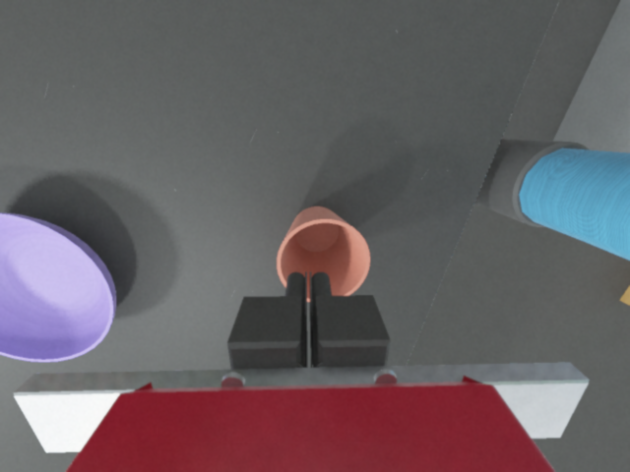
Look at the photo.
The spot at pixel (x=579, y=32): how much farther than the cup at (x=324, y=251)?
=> About 78.3cm.
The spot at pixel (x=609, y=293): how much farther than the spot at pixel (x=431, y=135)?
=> About 129.2cm.
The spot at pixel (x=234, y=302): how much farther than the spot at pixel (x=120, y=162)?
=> About 6.5cm.
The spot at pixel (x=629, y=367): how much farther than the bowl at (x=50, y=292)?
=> About 149.2cm.
